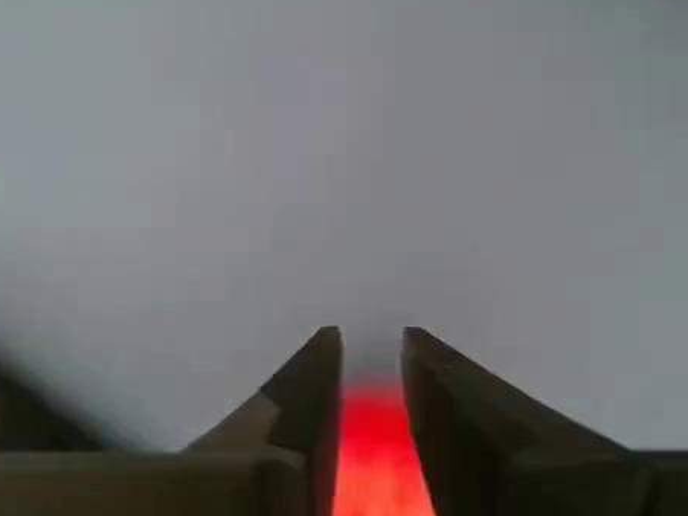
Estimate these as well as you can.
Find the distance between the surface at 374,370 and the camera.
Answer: 23.8 cm.
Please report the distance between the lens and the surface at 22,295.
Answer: 24.1 cm.
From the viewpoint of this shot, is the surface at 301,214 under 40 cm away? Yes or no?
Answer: Yes.
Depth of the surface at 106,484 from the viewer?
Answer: 3.4 cm.
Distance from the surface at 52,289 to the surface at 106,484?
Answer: 24.2 cm.
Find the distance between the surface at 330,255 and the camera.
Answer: 23.1 cm.
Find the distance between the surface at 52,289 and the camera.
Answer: 23.9 cm.
